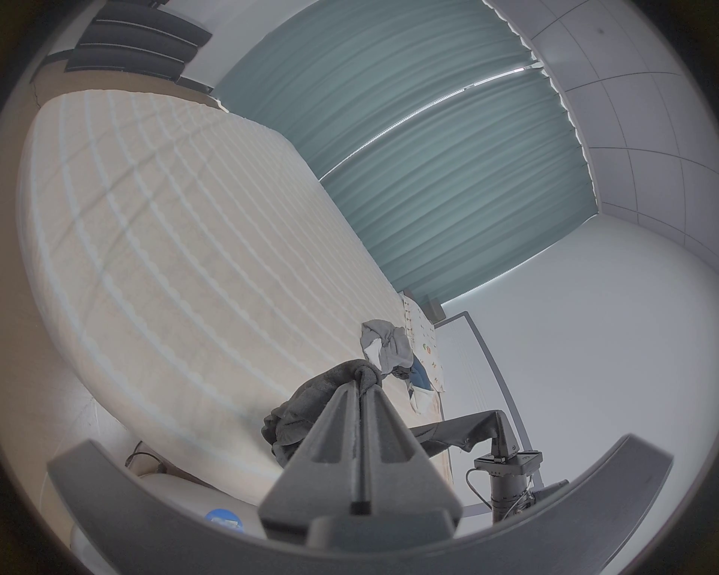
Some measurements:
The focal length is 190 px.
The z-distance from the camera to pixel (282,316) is 437 millimetres.
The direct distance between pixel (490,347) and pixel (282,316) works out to 1419 millimetres.
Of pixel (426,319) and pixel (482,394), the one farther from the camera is pixel (426,319).
